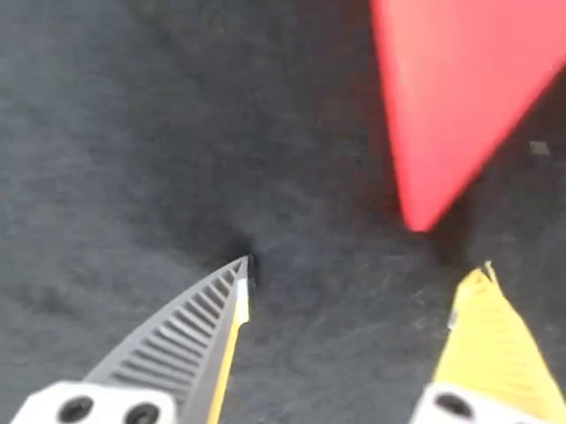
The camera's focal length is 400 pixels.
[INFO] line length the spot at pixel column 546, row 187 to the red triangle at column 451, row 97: 4 cm
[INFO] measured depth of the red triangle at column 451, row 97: 9 cm
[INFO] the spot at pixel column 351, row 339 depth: 12 cm
